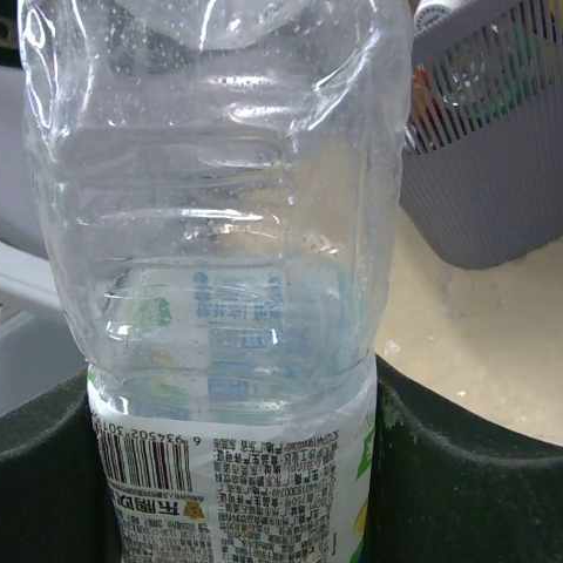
<question>I'd like the distance from the camera to the bottle seen at (219, 233). No need to be exact. Spell it out.</question>
<answer>eight centimetres</answer>
<question>Is it a move to the right to line the TCP up with the grey bin seen at (524, 130)?</question>
<answer>yes</answer>
